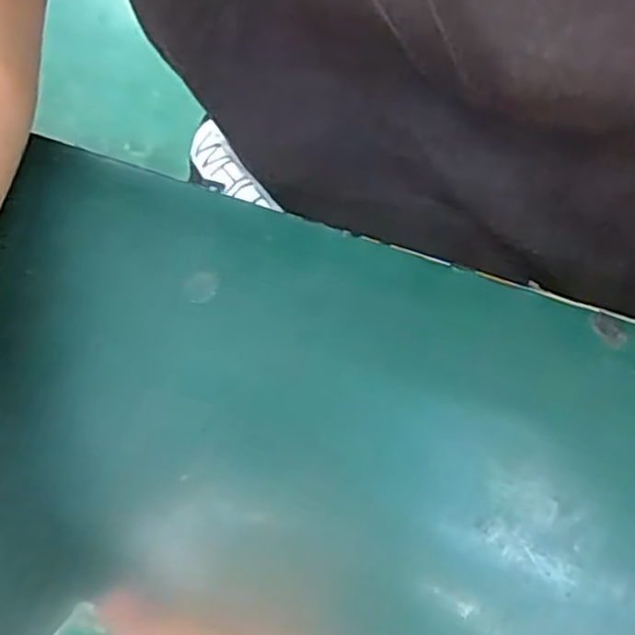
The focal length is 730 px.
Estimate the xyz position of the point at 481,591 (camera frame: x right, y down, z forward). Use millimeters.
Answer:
(53, 89, 228)

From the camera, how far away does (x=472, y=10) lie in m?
0.23

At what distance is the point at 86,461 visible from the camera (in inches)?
10.32

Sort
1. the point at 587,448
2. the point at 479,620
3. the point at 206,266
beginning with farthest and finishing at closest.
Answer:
the point at 206,266 > the point at 587,448 > the point at 479,620

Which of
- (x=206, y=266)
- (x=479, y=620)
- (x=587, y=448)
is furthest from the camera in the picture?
(x=206, y=266)

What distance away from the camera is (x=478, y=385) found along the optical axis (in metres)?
0.26

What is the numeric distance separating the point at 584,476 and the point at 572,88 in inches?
5.21

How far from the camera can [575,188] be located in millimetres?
301

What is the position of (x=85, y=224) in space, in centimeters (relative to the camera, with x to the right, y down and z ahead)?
(-9.2, -3.7, 30.0)

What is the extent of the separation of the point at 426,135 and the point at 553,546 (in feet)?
0.59

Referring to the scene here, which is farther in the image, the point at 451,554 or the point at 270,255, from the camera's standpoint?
the point at 270,255

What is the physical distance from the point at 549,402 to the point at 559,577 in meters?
0.06

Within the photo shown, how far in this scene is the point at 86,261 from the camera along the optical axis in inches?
11.56

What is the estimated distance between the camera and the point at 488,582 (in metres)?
0.23

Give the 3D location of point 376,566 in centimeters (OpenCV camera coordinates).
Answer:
(2.0, 8.3, 23.8)

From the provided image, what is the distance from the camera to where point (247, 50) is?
29.7 cm

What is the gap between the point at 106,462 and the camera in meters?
0.26

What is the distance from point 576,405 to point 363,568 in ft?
0.32

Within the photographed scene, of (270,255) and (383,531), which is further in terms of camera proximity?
(270,255)

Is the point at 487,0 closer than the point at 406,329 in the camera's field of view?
Yes

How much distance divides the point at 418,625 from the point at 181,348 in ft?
0.42

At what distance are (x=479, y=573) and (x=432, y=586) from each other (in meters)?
0.02

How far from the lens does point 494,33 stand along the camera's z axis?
0.24m
